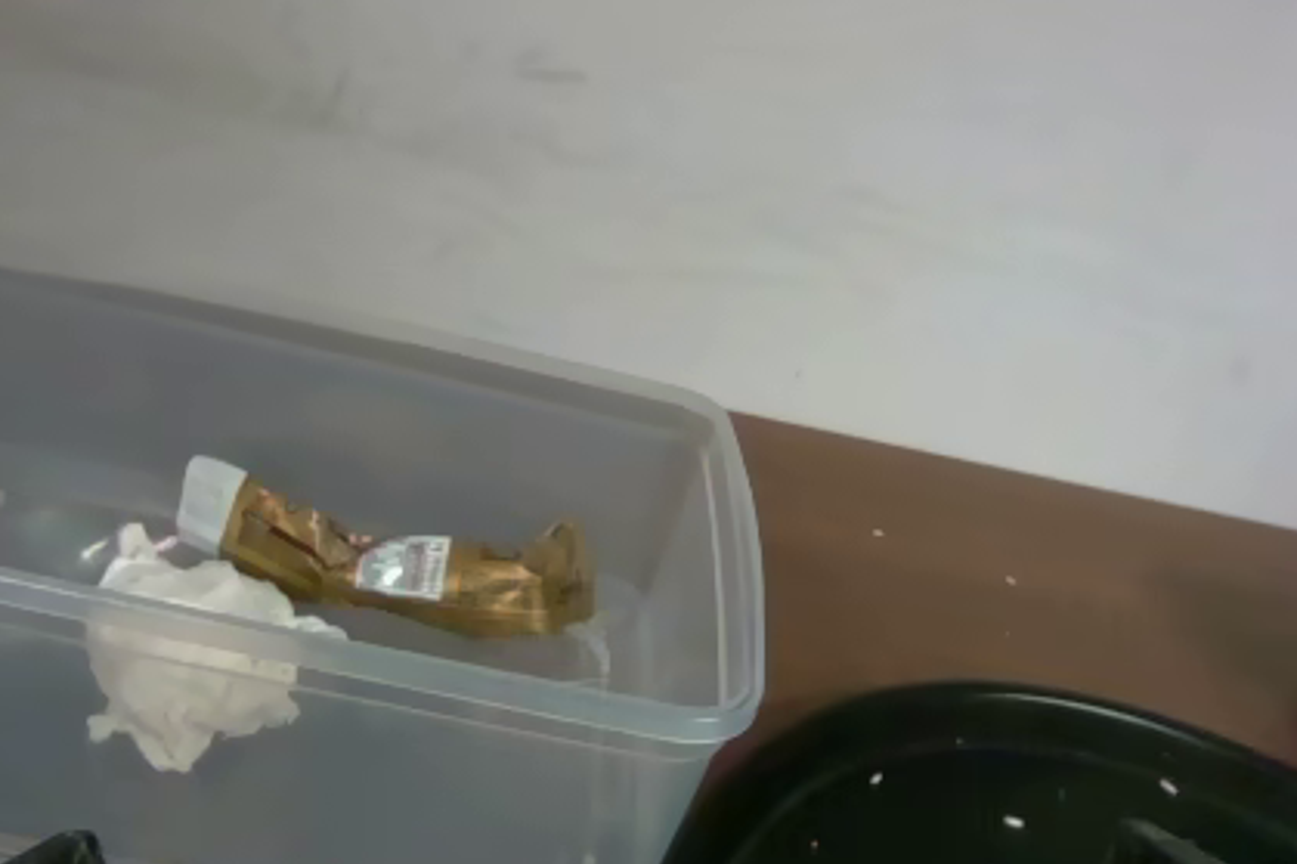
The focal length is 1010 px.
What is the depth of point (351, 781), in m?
0.240
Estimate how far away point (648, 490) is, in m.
0.388
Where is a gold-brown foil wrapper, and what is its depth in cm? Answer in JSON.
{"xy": [509, 589], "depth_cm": 36.1}
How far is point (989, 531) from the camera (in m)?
0.572
